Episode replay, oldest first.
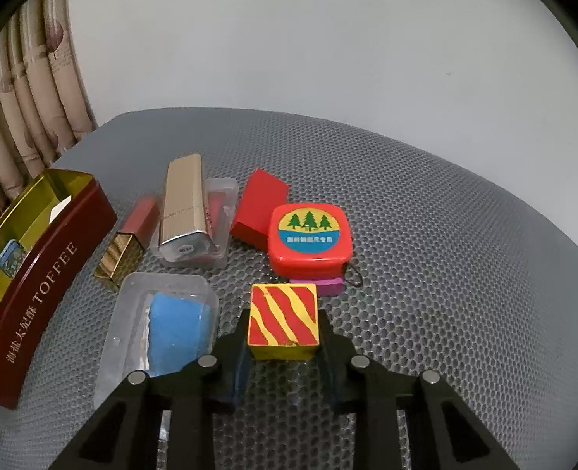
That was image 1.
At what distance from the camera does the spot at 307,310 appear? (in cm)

9.9 cm

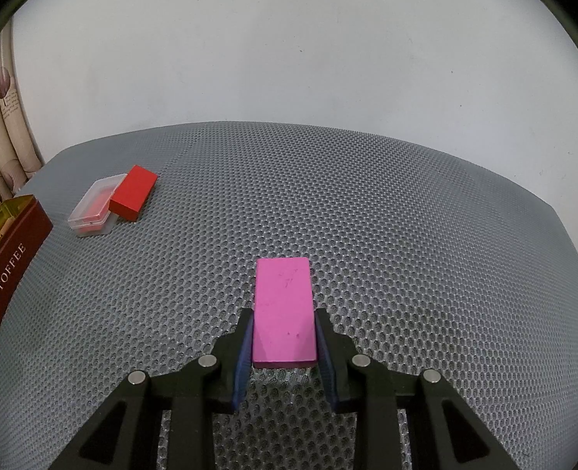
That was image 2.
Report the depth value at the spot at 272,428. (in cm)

10.1 cm

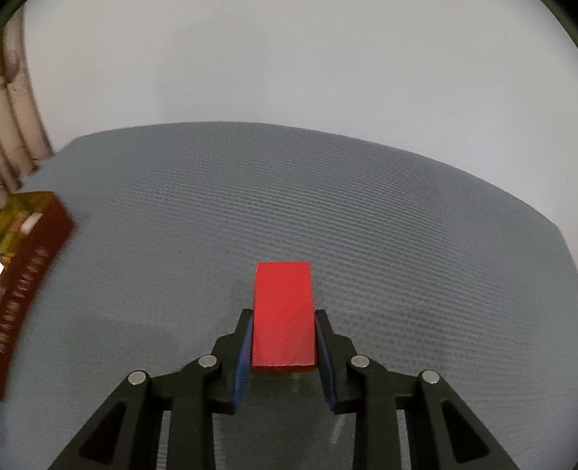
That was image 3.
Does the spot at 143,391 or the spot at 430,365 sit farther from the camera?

the spot at 430,365

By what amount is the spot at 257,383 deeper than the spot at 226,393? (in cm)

7.0 cm

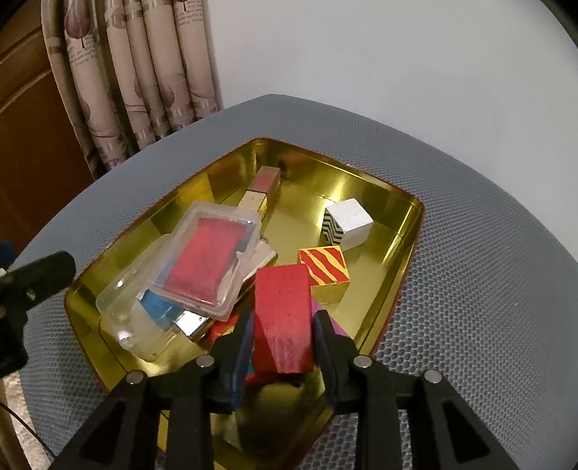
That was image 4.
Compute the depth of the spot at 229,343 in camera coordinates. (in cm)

8.9 cm

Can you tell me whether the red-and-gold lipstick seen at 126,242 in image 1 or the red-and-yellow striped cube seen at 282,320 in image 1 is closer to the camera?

the red-and-yellow striped cube

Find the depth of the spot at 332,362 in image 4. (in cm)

7.9 cm

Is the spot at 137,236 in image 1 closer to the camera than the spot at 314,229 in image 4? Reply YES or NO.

YES

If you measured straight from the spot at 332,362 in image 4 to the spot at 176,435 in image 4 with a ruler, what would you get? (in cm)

6.0 cm

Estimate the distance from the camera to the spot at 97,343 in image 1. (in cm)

13.6 cm

